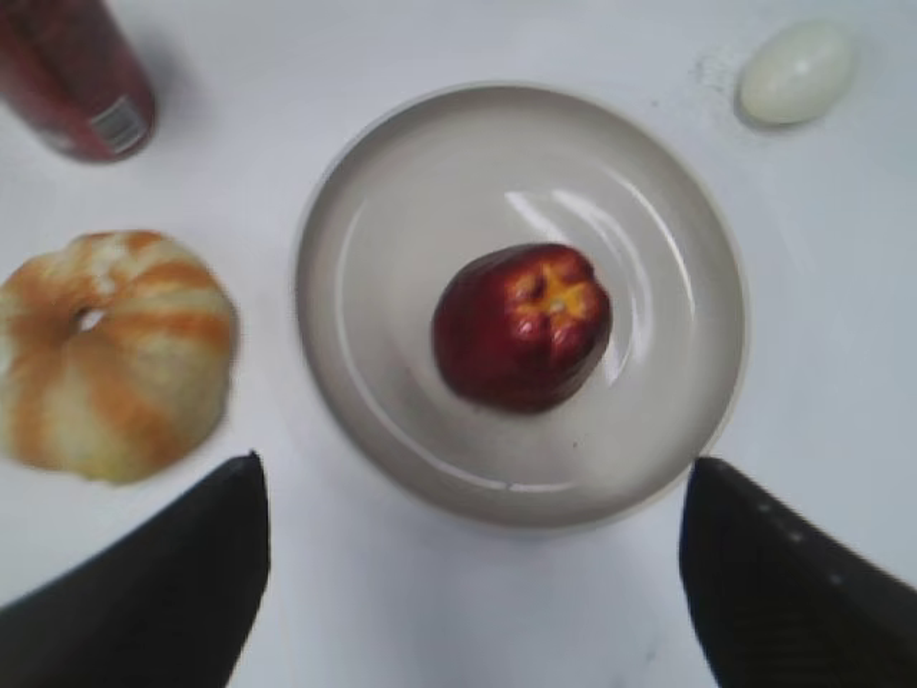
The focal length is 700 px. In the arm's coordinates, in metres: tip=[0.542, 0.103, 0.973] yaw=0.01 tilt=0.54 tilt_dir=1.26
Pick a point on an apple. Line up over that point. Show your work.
Apple: pixel (523, 314)
Where the gripper would land: (389, 466)
Offset right in the picture ≈ 0.047 m
Offset up in the picture ≈ 0.060 m
Picture right, in the arm's axes = (cos(yaw), sin(yaw)) = (cos(0.01), sin(0.01)) = (1.000, 0.010)
Picture up, in the arm's axes = (-sin(yaw), cos(yaw)) = (-0.010, 1.000)
Move = offset right * picture right + offset up * picture up = 0.047 * (1.000, 0.010) + 0.060 * (-0.010, 1.000) = (0.046, 0.060) m
New position = tip + move = (0.542, 0.103) + (0.046, 0.060) = (0.588, 0.163) m
Distance to move = sqrt(0.046^2 + 0.060^2) = 0.076 m
Lined up to begin with (within 0.02 m)? 0.076 >= 0.02, so no
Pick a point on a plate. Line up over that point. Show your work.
Plate: pixel (476, 171)
Where the gripper would land: (389, 466)
Offset right in the picture ≈ 0.039 m
Offset up in the picture ≈ 0.139 m
Picture right, in the arm's axes = (cos(yaw), sin(yaw)) = (cos(0.01), sin(0.01)) = (1.000, 0.010)
Picture up, in the arm's axes = (-sin(yaw), cos(yaw)) = (-0.010, 1.000)
Move = offset right * picture right + offset up * picture up = 0.039 * (1.000, 0.010) + 0.139 * (-0.010, 1.000) = (0.038, 0.139) m
New position = tip + move = (0.542, 0.103) + (0.038, 0.139) = (0.580, 0.242) m
Distance to move = sqrt(0.038^2 + 0.139^2) = 0.144 m
Lined up to begin with (within 0.02 m)? 0.144 >= 0.02, so no
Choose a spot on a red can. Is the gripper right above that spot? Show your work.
Red can: pixel (72, 75)
Where the gripper would land: (389, 466)
Offset right in the picture ≈ -0.127 m
Offset up in the picture ≈ 0.148 m
Picture right, in the arm's axes = (cos(yaw), sin(yaw)) = (cos(0.01), sin(0.01)) = (1.000, 0.010)
Picture up, in the arm's axes = (-sin(yaw), cos(yaw)) = (-0.010, 1.000)
Move = offset right * picture right + offset up * picture up = -0.127 * (1.000, 0.010) + 0.148 * (-0.010, 1.000) = (-0.128, 0.147) m
New position = tip + move = (0.542, 0.103) + (-0.128, 0.147) = (0.414, 0.250) m
Distance to move = sqrt((-0.128)^2 + 0.147^2) = 0.195 m
Lined up (within 0.02 m)? 0.195 >= 0.02, so no
